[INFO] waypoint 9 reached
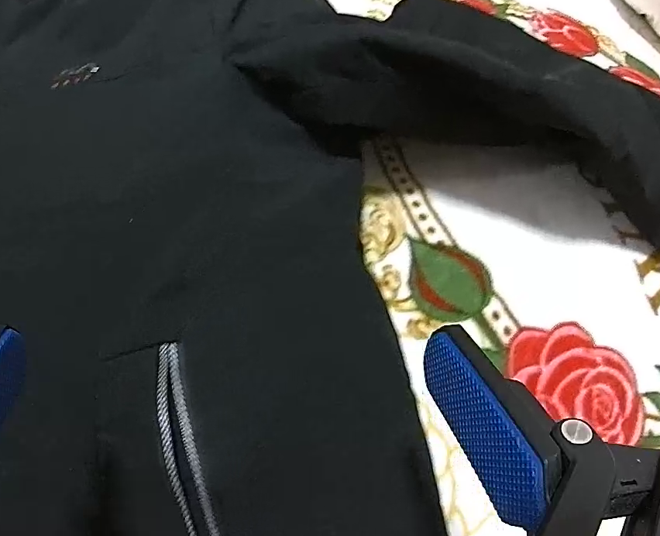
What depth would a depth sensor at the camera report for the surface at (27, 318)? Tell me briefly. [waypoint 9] 17.0 cm, roughly.
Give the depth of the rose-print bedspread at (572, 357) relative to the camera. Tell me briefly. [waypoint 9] 22.5 cm or so.
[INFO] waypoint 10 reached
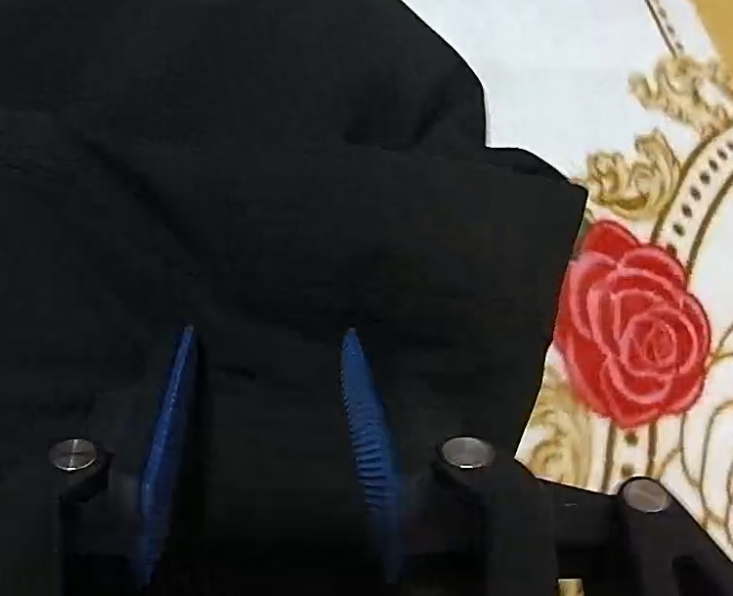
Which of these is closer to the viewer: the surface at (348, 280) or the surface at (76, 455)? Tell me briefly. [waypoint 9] The surface at (76, 455) is nearer.
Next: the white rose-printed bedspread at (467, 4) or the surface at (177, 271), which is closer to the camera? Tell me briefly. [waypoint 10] The surface at (177, 271) is closer to the camera.
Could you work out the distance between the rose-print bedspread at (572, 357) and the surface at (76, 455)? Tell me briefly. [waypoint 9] Roughly 23.1 cm.
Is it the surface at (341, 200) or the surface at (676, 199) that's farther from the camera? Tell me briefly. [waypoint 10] It would be the surface at (676, 199).
